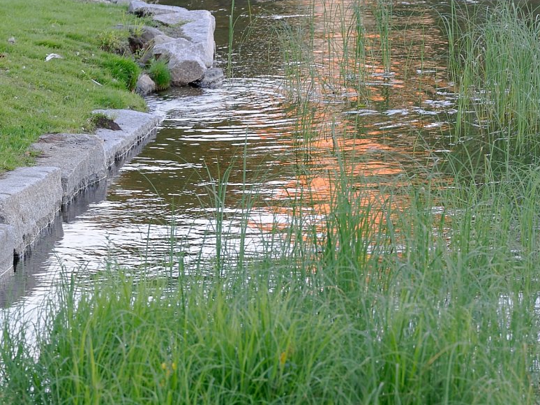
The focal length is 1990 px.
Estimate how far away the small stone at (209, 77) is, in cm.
2192.2
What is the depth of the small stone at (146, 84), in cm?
2101.6
